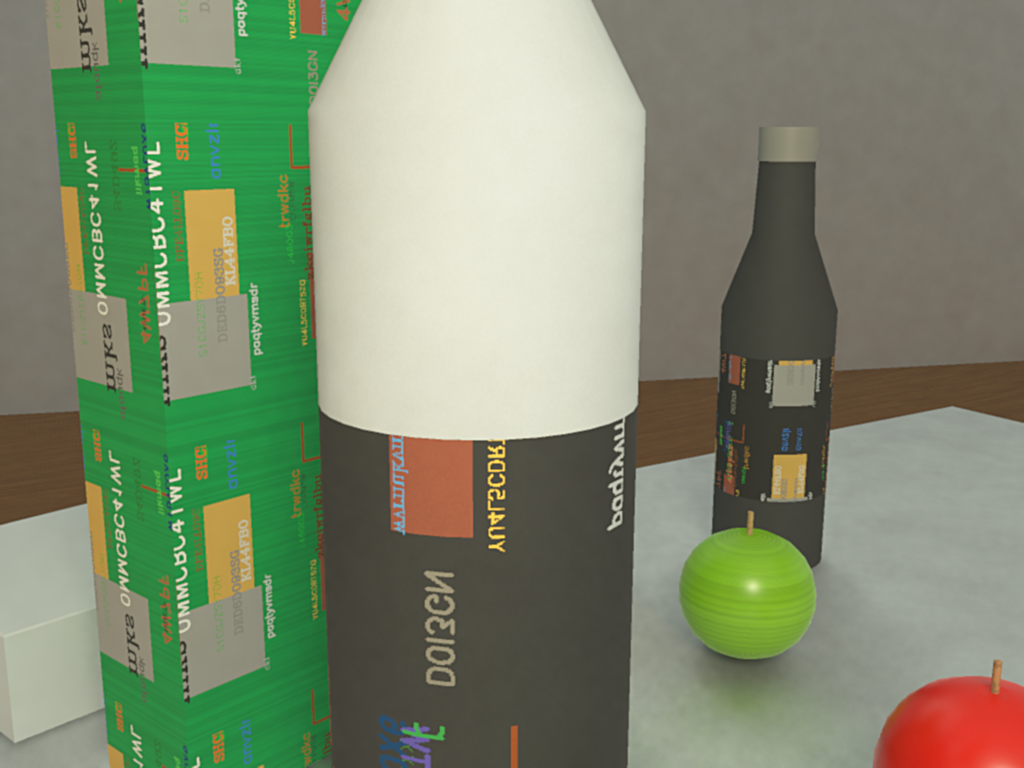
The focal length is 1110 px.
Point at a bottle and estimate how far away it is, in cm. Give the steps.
Location: (777, 358)
Opposite edges: (720, 342), (834, 349)
Size in the image = sqrt((834 - 720)**2 + (349 - 342)**2) = 114 px
Actual size ~ 5.8 cm
Depth = focal length * actual size / size in the image = 1110 * 5.8 / 114 = 56.5 cm
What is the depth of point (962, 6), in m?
4.107
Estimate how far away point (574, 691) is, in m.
0.291
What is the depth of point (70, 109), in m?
0.349
